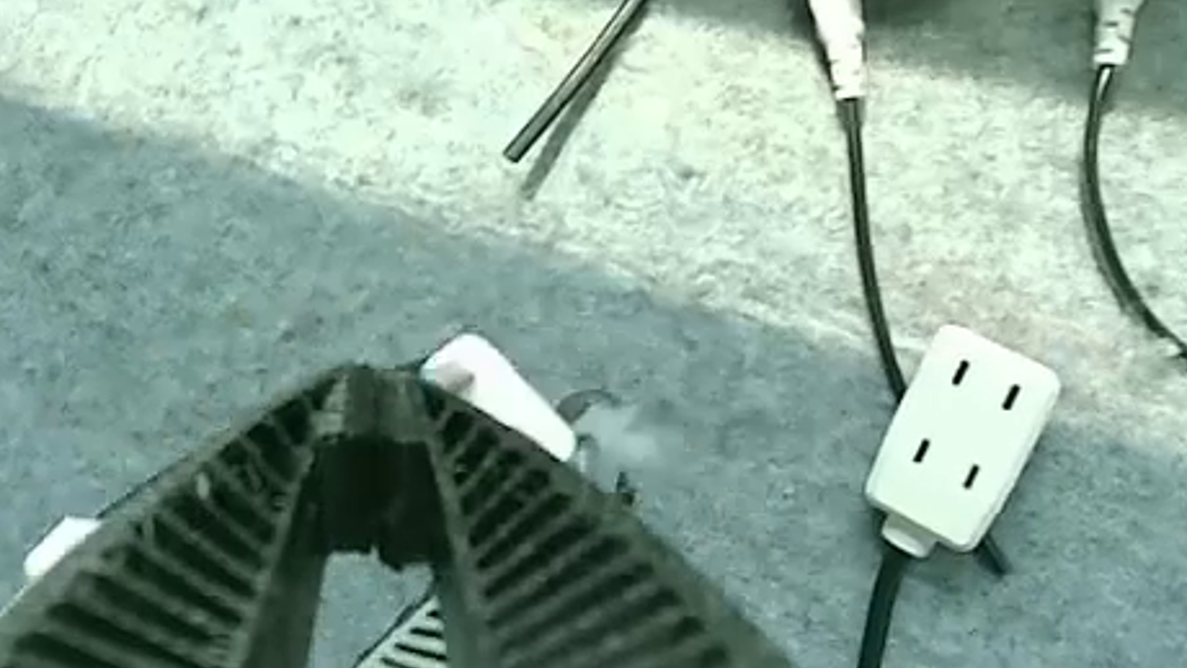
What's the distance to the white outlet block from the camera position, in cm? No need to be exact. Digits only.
28
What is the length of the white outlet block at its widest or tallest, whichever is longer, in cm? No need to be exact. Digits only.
5
